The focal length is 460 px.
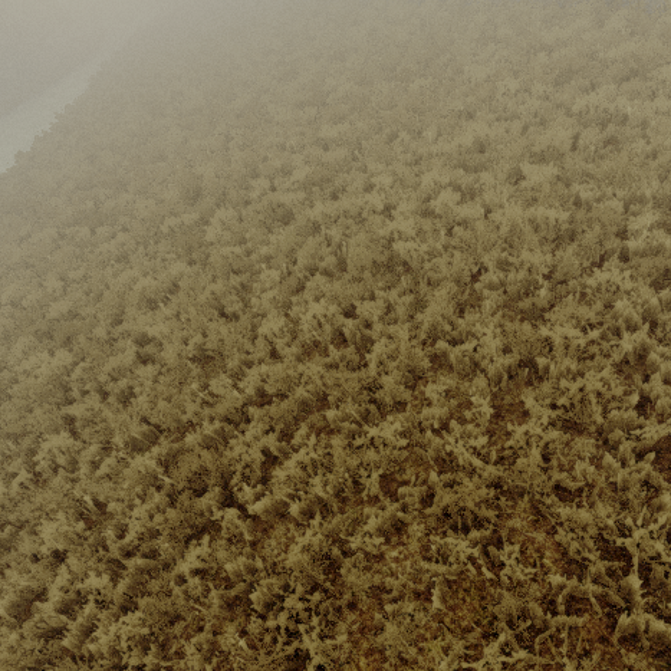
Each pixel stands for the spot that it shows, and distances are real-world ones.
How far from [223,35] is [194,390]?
2806cm

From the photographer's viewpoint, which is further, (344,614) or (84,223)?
(84,223)

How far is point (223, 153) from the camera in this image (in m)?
14.5

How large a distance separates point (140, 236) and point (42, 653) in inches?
353

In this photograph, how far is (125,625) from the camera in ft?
15.3

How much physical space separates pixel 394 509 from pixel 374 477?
40cm

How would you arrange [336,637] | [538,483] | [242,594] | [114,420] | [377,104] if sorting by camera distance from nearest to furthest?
[336,637], [538,483], [242,594], [114,420], [377,104]

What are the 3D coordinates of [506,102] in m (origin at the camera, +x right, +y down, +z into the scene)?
(3.92, -5.34, 10.84)

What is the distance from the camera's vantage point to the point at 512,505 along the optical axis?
488 cm

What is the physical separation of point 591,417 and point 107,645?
5.77 m

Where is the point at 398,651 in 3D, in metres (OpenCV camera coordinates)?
(0.59, 2.97, 4.25)

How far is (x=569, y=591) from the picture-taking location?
403 centimetres

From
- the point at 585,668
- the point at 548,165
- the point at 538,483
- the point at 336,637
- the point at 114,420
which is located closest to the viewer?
the point at 585,668

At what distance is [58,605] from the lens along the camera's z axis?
526 cm

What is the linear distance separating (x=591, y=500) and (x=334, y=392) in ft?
10.3

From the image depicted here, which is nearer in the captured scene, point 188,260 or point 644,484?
point 644,484

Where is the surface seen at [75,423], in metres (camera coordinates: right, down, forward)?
(-4.36, 1.48, 7.57)

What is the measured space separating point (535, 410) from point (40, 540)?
6157 millimetres

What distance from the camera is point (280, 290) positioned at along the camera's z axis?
28.3 feet

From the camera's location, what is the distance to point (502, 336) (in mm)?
5928

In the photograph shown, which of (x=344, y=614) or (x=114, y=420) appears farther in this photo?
(x=114, y=420)

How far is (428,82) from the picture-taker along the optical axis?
12.6m

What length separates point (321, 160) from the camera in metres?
11.6
